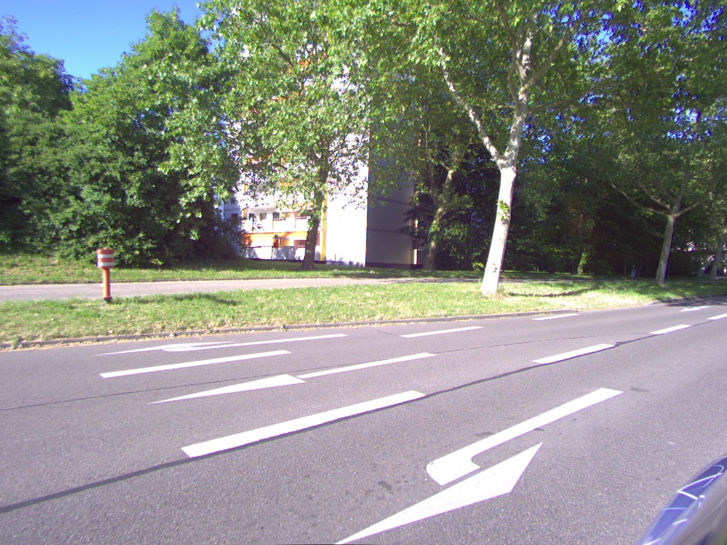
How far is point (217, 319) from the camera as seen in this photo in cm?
963

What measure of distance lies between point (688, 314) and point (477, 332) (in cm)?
982

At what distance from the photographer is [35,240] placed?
604 inches

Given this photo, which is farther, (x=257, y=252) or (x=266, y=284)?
(x=257, y=252)

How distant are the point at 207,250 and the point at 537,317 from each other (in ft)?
46.9

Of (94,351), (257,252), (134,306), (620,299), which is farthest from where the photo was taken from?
(257,252)

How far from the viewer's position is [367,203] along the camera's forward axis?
39283 mm

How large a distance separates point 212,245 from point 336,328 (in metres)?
12.8

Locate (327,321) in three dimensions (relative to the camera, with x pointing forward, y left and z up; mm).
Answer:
(10832, 872, -1135)

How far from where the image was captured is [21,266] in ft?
46.3

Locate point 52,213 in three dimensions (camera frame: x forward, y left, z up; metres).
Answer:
(15.23, 11.06, 2.02)

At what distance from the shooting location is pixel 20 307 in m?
8.77

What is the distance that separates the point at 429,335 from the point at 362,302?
361 cm

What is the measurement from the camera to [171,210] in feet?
58.3

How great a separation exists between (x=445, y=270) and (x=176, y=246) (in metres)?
17.1

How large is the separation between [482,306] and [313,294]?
17.2ft

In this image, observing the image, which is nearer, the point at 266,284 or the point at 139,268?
the point at 266,284

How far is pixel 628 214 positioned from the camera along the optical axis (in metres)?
42.7

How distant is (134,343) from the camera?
7.86 meters

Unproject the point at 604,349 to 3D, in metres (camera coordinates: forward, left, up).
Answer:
(8.93, -4.54, -1.41)

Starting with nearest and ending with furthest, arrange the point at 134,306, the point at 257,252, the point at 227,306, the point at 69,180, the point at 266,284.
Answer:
the point at 134,306 < the point at 227,306 < the point at 266,284 < the point at 69,180 < the point at 257,252

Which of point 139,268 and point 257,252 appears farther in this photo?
point 257,252

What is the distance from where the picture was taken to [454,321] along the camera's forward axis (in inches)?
484
